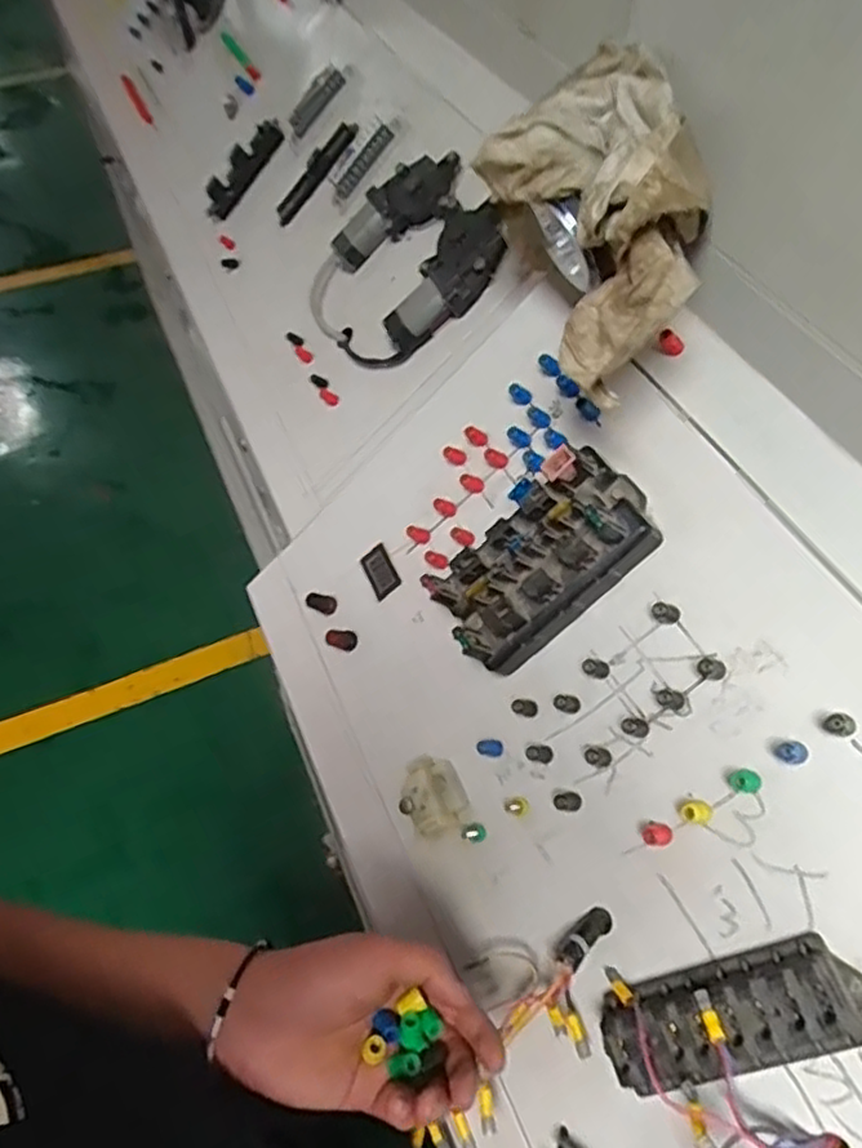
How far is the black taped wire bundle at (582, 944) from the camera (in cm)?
46.1
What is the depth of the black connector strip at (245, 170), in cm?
93.6
